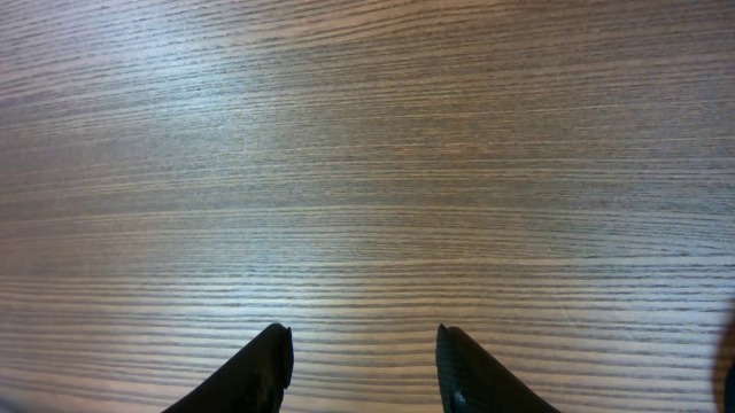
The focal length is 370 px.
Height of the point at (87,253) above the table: 0.00 m
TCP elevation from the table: 0.11 m
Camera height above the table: 0.19 m
